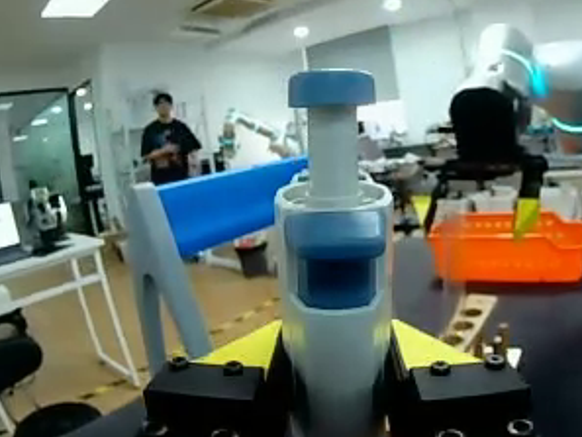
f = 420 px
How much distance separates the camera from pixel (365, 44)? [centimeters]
Pixel (365, 44) sits about 577.2 centimeters away.
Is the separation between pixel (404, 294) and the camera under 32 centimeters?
No.
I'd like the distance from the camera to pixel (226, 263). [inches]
144.6 inches from the camera.
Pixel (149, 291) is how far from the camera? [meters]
I'd estimate 0.387 meters.
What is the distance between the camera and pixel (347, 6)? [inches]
Somewhere near 175.1 inches.
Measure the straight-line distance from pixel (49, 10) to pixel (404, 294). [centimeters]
The distance is about 390.1 centimeters.
